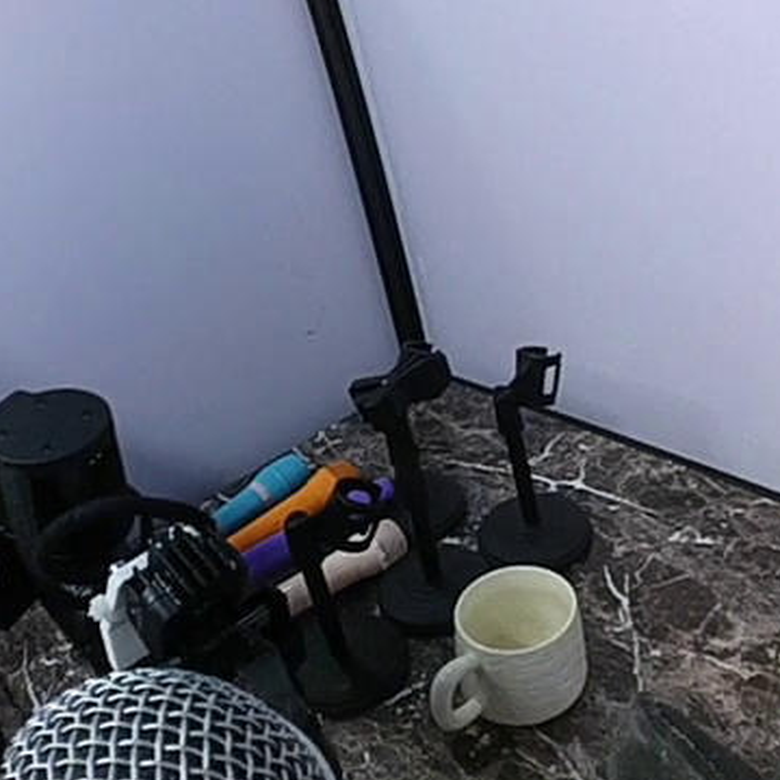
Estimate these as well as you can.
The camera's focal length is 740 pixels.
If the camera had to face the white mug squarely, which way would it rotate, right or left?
right
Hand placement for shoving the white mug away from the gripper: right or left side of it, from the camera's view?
left
